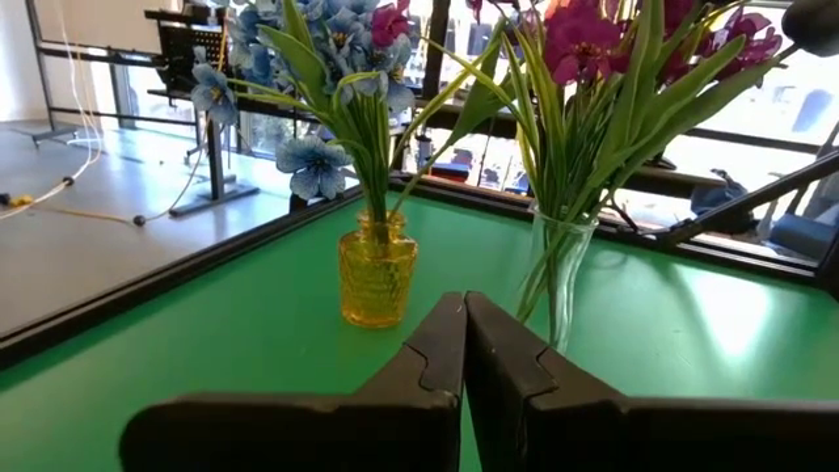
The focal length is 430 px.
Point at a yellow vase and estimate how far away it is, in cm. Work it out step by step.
Position in the image: (376, 251)
Edge pixels: (340, 269), (412, 269)
Size in the image = 412 - 340 = 72 px
True size: about 6.5 cm
Depth = focal length * true size / size in the image = 430 * 6.5 / 72 = 38.8 cm
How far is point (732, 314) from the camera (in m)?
0.521
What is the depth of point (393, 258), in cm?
37.0
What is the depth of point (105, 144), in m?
3.992
